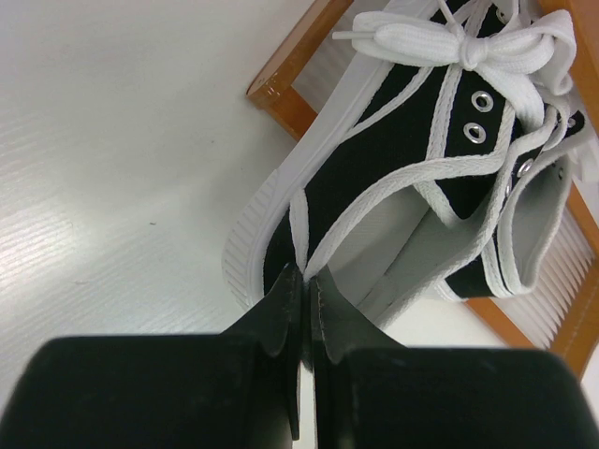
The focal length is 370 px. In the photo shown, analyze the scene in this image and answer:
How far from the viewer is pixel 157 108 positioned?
205mm

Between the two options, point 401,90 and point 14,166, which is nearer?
point 401,90

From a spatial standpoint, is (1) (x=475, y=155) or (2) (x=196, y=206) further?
(2) (x=196, y=206)

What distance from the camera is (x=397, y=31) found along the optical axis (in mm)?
130

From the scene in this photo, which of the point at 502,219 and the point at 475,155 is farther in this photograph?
the point at 502,219

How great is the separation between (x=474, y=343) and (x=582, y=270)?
55.5cm

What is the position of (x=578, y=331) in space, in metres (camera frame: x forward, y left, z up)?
(0.446, -0.339, -0.131)

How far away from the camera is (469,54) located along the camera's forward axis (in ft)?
0.421

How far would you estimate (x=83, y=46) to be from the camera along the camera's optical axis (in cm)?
18.4

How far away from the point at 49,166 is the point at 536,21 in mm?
226

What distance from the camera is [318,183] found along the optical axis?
132 millimetres

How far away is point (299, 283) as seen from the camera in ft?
0.387

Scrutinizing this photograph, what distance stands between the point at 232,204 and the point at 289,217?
11.0cm

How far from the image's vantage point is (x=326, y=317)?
8.9 centimetres

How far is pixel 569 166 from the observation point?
9.19 inches

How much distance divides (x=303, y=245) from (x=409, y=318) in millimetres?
234

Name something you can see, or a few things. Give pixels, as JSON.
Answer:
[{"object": "lace", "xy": [299, 220]}]

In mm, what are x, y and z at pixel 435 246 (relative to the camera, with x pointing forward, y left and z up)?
(145, -52, -8)
